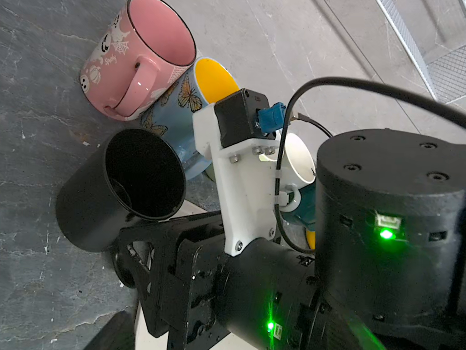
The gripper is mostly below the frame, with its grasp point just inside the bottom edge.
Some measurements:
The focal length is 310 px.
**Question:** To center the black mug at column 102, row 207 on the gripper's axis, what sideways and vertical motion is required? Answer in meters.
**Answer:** left: 0.101, down: 0.055

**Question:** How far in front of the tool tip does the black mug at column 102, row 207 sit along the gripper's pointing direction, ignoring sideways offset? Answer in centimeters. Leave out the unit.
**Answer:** 13.7

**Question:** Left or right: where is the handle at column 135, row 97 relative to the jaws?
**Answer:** left

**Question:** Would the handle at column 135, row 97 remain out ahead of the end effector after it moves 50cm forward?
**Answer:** nope

